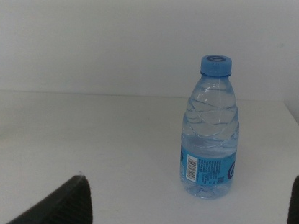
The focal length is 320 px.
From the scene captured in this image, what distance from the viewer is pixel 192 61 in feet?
1.979

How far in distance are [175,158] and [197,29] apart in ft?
0.812

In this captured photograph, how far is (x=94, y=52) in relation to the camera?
612mm

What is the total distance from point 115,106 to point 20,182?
0.796 ft

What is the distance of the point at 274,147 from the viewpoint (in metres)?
0.481

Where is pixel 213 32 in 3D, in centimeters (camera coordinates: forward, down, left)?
(57.5, -14.2, -11.4)

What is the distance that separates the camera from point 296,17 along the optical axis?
549 millimetres

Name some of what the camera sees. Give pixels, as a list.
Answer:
- upright water bottle [211, 128]

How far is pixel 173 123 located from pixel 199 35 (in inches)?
6.55

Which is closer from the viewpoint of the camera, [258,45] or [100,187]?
[100,187]

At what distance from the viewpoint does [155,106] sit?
610 millimetres

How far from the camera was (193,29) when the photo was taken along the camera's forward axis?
22.64 inches

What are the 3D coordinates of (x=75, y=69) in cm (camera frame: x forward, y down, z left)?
(63.1, -8.1, 14.1)

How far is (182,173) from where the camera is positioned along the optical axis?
379 millimetres

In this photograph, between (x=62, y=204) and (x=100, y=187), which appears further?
(x=100, y=187)

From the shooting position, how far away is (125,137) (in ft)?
1.662

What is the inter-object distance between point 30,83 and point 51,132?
0.589 feet

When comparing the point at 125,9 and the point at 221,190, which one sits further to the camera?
the point at 125,9
